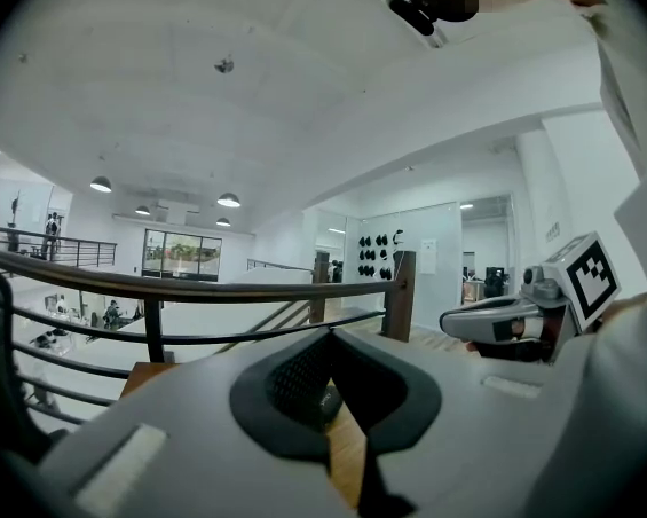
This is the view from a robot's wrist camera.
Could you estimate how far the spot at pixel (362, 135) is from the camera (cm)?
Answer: 177.1cm
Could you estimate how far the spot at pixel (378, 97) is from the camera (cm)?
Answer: 155.6cm
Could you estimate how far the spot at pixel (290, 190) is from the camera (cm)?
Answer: 323.5cm
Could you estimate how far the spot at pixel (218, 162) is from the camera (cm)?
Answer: 328.2cm
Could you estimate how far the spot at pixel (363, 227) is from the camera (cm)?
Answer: 437.9cm
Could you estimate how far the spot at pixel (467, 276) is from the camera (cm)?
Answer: 445.6cm
